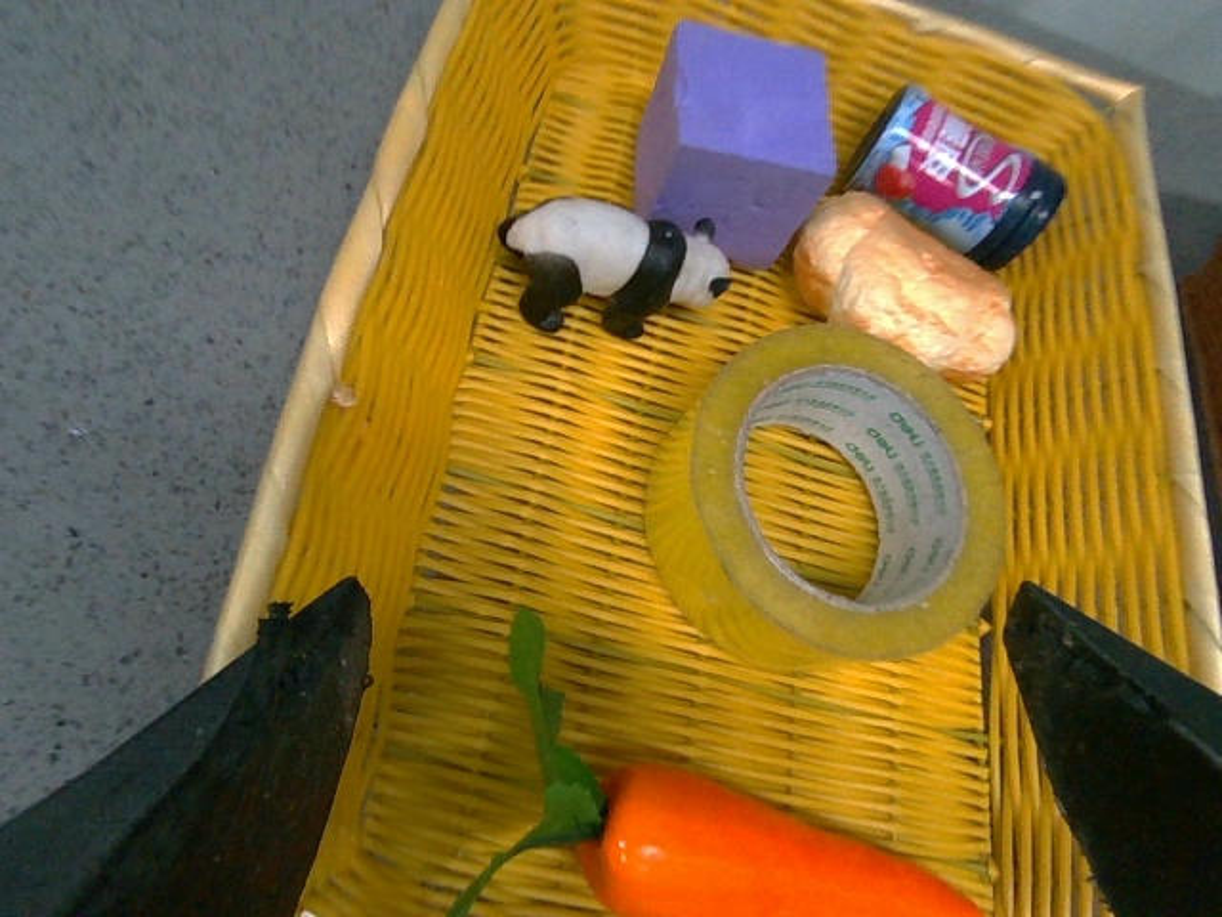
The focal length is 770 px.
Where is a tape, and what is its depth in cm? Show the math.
Position in the image: (842, 386)
Endpoints: (646, 517), (999, 473)
Apparent size = √((999 - 646)² + (517 - 473)²) = 356 px
Actual size ≈ 11.8 cm
Depth = focal length × actual size / apparent size = 770 × 11.8 / 356 = 25.5 cm
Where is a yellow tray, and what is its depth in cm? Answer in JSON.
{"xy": [461, 457], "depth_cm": 25.9}
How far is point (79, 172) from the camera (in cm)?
26.5
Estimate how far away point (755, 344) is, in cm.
24.6
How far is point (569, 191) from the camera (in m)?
0.308
